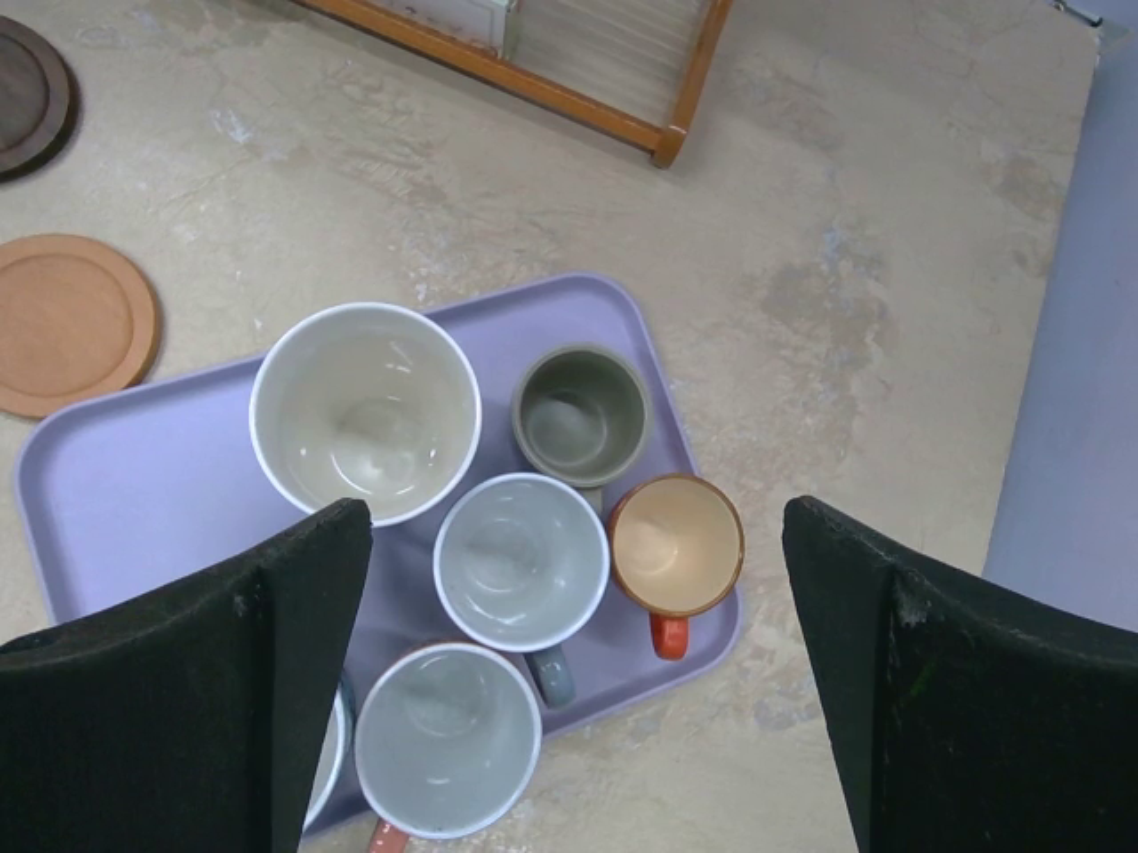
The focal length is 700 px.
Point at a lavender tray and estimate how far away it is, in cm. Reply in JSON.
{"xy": [164, 452], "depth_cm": 33.1}
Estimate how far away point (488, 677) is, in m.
0.298
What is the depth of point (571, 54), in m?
0.411
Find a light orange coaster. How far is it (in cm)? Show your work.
Pixel: (80, 333)
Edge pixels: (80, 237), (80, 398)
Apparent span = 398 - 237 = 161 px
Actual span ~ 8.0 cm
Distance from the camera = focal length * actual span / apparent span = 700 * 8.0 / 161 = 34.8 cm
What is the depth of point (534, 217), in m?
0.391
